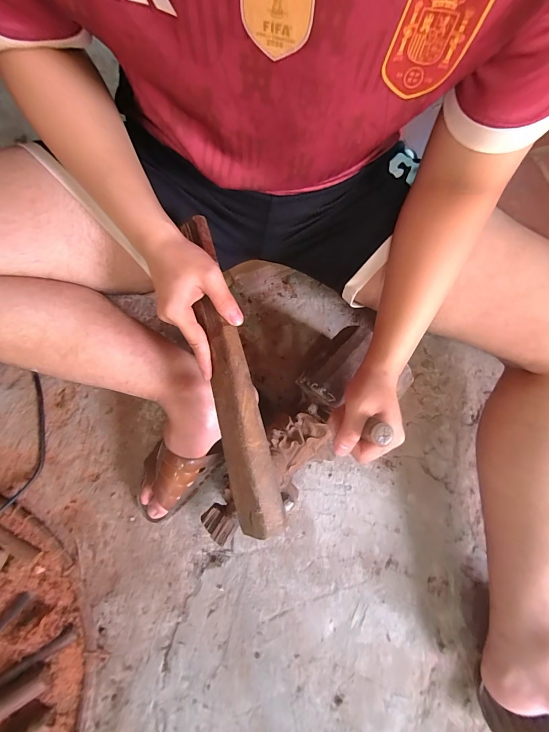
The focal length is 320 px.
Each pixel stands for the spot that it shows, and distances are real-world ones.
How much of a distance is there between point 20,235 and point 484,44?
0.440 m

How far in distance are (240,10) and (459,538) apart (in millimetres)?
635

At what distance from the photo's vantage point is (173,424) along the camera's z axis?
42.0 centimetres

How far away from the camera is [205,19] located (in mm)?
197

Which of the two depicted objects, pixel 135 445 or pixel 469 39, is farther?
pixel 135 445

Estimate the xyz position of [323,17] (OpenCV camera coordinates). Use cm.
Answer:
(2.9, -20.7, 18.9)

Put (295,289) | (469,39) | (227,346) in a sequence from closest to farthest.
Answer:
(469,39)
(227,346)
(295,289)

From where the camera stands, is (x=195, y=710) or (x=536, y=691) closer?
(x=536, y=691)

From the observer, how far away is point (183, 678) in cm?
42.0

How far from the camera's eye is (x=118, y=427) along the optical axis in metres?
0.510

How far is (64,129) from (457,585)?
2.398ft

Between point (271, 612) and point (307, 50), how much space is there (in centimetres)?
59.6

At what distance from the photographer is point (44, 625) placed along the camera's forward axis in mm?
416

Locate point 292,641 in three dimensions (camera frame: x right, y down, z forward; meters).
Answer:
(0.025, 0.373, 0.431)

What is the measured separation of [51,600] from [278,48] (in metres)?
0.650

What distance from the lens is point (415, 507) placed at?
49.3 centimetres

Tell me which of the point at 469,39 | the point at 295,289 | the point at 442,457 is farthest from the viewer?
the point at 295,289

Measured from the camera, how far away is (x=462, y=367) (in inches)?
22.38

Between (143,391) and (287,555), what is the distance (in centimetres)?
31.4

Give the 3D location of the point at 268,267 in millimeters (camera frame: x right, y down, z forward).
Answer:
(-11, -173, 558)

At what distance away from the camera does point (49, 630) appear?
416mm

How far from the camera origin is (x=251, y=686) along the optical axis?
1.366 feet

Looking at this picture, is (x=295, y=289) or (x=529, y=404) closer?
(x=529, y=404)
